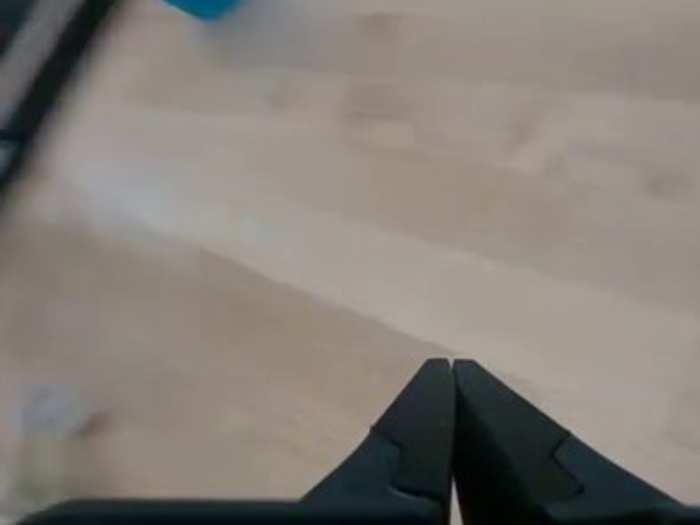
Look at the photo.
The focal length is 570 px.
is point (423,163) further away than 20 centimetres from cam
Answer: Yes.
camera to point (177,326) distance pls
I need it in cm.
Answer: Maybe 37.2 centimetres.
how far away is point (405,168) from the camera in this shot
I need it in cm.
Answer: Somewhere near 31.8 centimetres.
